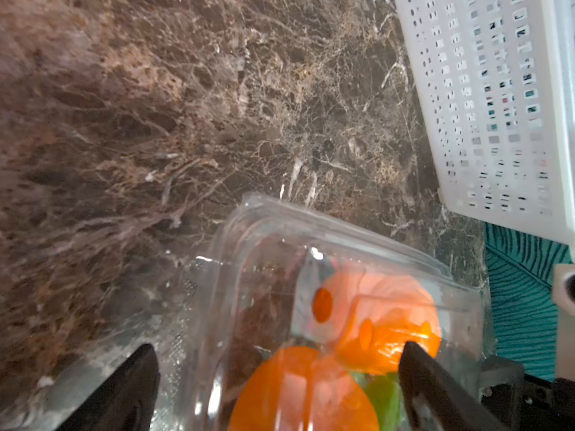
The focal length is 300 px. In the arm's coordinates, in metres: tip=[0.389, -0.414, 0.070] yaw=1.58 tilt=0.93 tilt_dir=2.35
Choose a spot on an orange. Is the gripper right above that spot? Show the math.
Orange: pixel (304, 415)
Where the gripper would land: (200, 324)
Offset right in the picture ≈ 0.015 m
Offset up in the picture ≈ -0.022 m
Picture right, in the arm's axes = (cos(yaw), sin(yaw)) = (cos(1.58), sin(1.58)) = (-0.009, 1.000)
Picture up, in the arm's axes = (-sin(yaw), cos(yaw)) = (-1.000, -0.009)
Move = offset right * picture right + offset up * picture up = 0.015 * (-0.009, 1.000) + (-0.022) * (-1.000, -0.009) = (0.022, 0.015) m
Target = tip + move = (0.389, -0.414) + (0.022, 0.015) = (0.411, -0.399) m
Length of the move = sqrt(0.022^2 + 0.015^2) = 0.027 m
Lined up (within 0.02 m)? 0.027 >= 0.02, so no
